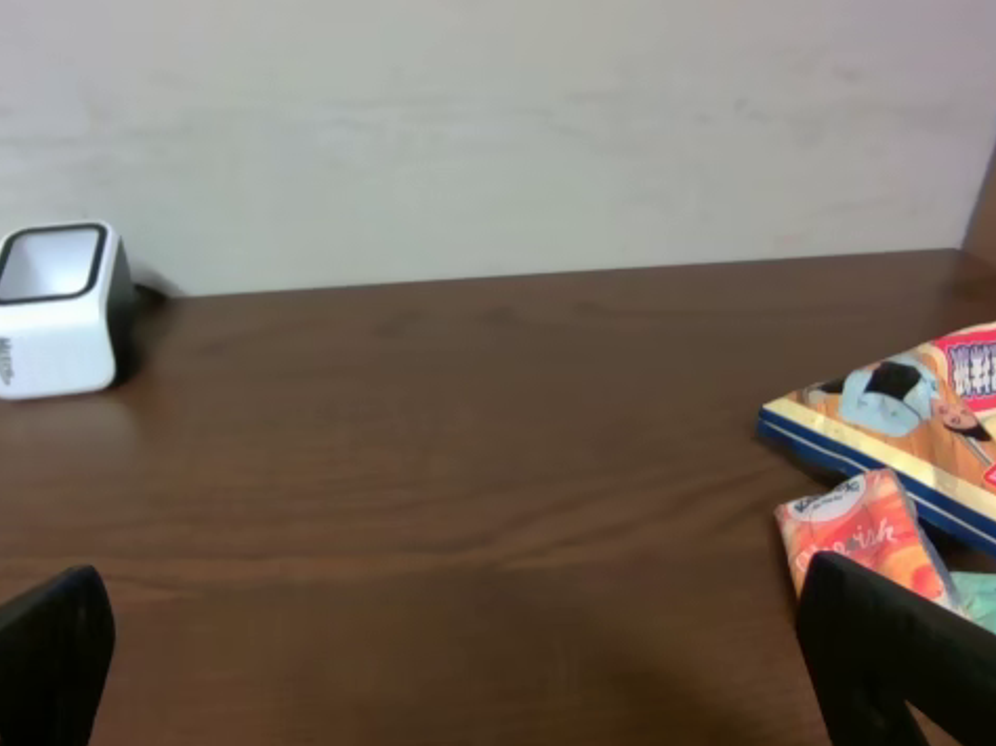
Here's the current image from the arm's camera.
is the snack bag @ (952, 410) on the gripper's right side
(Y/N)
Y
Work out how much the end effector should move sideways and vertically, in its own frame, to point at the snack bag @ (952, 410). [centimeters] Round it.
You'd move 24 cm right and 8 cm down.
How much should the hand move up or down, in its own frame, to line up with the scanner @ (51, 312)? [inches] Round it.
It's 3 in down.
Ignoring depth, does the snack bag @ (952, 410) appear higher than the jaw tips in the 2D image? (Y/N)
Y.
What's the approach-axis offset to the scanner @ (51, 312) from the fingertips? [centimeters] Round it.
Around 34 cm to go.
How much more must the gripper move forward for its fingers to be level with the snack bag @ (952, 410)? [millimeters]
About 215 mm along the axis.
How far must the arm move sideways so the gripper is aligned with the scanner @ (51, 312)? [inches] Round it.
Estimate: 10 in left.
